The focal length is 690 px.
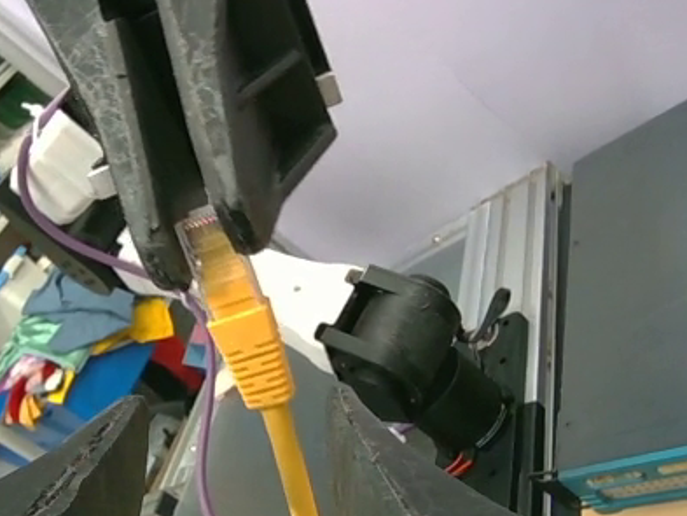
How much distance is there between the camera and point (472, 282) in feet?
2.165

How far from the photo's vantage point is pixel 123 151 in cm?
13.8

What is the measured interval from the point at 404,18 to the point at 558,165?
0.207 m

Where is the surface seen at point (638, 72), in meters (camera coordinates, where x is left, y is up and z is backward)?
(-0.248, 0.156, -0.632)

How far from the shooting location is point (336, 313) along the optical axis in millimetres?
460

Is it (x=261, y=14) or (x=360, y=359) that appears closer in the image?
(x=261, y=14)

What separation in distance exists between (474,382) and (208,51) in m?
0.381

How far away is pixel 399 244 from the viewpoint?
82.4 centimetres

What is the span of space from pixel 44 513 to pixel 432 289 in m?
0.398

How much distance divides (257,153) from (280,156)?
27 mm

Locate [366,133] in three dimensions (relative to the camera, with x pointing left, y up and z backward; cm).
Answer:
(-2.1, 12.7, -73.6)

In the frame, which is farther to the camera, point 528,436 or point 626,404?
point 528,436

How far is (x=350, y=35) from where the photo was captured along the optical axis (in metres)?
0.668

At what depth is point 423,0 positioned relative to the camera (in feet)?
2.069

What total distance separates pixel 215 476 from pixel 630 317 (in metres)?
0.523

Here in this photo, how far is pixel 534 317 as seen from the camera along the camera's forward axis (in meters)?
0.558

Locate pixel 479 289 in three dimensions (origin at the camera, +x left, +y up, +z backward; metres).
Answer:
(-0.121, -0.030, -0.643)

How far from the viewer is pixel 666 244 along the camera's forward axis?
45.0cm

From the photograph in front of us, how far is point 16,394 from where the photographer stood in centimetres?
160.8

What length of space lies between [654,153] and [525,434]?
0.721 feet

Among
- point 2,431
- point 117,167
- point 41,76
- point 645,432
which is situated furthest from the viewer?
point 2,431

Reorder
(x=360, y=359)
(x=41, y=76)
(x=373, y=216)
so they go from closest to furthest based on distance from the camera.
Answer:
(x=360, y=359), (x=41, y=76), (x=373, y=216)
